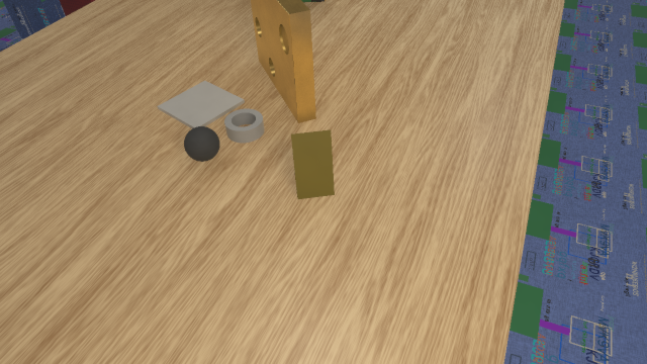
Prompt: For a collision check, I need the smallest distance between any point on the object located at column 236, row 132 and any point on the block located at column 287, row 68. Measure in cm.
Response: 4.5 cm

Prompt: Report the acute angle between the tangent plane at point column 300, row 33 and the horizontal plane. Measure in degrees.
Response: 90 deg

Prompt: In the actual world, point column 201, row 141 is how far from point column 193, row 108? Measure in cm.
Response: 12.6 cm

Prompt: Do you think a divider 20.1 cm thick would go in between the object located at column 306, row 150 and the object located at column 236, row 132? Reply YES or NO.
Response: NO

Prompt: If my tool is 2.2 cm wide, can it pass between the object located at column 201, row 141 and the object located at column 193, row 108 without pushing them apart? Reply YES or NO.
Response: YES

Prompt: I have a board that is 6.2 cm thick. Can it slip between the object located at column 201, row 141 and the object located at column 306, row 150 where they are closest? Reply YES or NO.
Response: YES

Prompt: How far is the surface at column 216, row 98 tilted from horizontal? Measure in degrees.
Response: 0 deg

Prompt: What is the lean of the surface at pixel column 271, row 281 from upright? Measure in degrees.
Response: 90 deg

